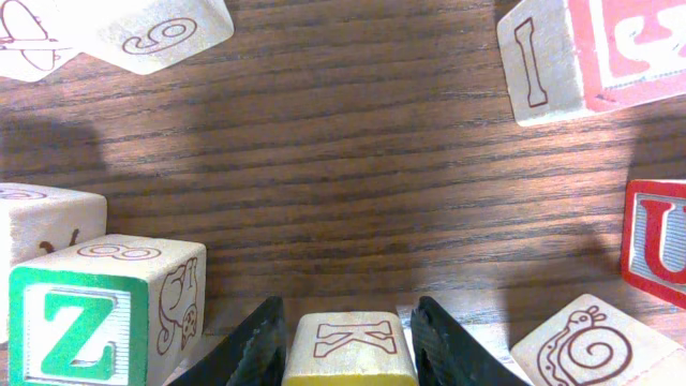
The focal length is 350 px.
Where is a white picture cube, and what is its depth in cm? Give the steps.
Location: (348, 352)
Opposite edges: (292, 349), (407, 349)
Apparent span = 407 - 292 = 115 px
Actual span ~ 2.8 cm
Distance from the camera = focal length * actual span / apparent span = 350 * 2.8 / 115 = 8.5 cm
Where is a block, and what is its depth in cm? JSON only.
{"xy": [108, 295], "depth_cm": 7.2}
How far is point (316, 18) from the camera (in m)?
0.10
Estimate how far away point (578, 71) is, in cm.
6.9
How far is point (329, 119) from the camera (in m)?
0.10
